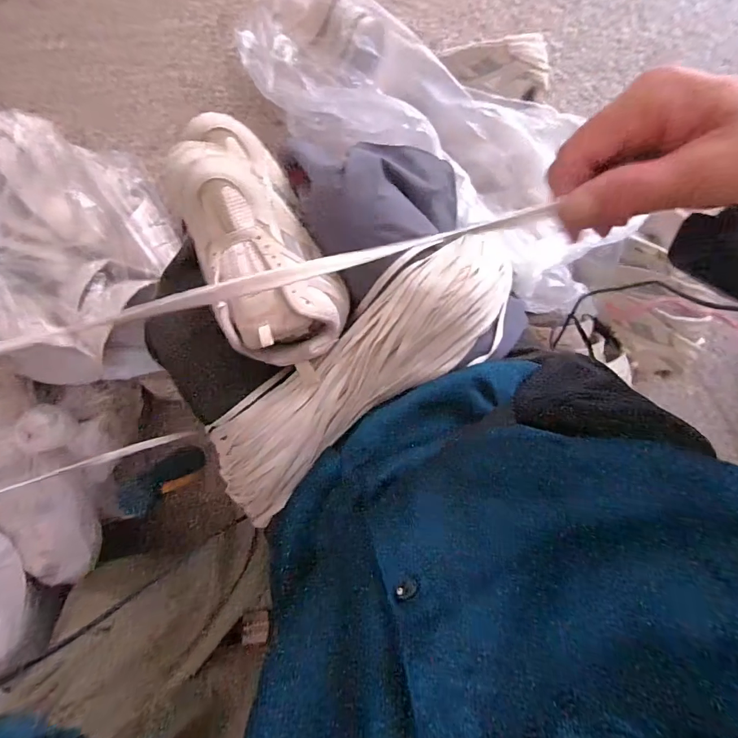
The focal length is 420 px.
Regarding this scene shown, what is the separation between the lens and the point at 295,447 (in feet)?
1.46

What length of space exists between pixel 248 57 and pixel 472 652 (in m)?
0.88

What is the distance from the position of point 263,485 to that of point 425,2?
93.0 centimetres

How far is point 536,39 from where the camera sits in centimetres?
66.7

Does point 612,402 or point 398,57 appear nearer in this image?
point 612,402

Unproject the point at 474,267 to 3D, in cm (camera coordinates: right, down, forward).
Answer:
(10.4, -10.0, 41.3)

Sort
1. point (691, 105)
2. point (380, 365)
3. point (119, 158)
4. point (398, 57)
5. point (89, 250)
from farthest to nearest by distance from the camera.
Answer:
1. point (119, 158)
2. point (398, 57)
3. point (89, 250)
4. point (380, 365)
5. point (691, 105)

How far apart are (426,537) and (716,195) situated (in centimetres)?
31.9

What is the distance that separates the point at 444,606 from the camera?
35.9 centimetres

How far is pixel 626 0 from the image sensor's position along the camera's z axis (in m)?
0.78

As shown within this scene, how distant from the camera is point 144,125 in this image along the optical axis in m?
0.86

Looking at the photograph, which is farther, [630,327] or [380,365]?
[630,327]

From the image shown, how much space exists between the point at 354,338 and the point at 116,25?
2.972ft

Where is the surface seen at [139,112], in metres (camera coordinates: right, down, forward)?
(-0.475, -0.531, 0.853)

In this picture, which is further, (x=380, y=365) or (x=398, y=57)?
(x=398, y=57)

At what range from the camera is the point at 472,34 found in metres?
0.81

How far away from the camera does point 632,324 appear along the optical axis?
75.6cm

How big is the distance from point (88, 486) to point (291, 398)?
0.53m

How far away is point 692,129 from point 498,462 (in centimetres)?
26.2

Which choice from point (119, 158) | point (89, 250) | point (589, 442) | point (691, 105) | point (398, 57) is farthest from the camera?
point (119, 158)

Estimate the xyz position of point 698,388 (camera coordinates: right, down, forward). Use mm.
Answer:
(662, 40, 851)

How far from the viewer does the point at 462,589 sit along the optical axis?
0.36m

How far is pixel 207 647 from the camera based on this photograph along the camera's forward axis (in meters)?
0.70
